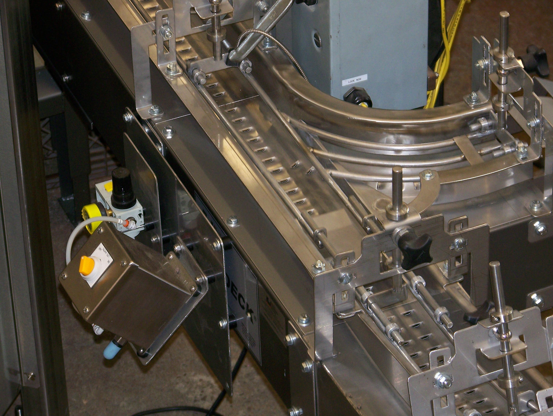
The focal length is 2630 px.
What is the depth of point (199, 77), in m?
3.76
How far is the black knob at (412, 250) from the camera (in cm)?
324.6
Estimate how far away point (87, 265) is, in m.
3.50
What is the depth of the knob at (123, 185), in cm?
378.0
